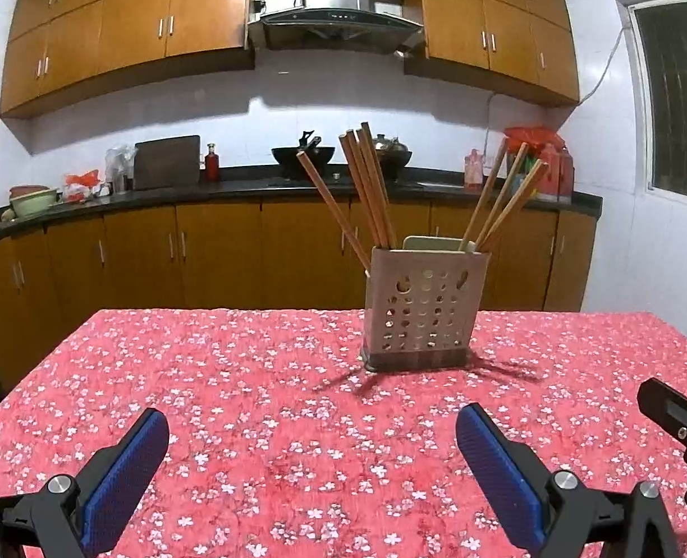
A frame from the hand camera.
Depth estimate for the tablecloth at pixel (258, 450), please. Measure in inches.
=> around 10.1 in
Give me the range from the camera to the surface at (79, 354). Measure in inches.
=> around 14.1 in
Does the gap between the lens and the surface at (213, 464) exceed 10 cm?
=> yes
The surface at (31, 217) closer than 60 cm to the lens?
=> no
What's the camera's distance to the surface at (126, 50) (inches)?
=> around 48.0 in
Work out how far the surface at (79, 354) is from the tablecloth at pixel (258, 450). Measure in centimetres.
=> around 30.5 cm
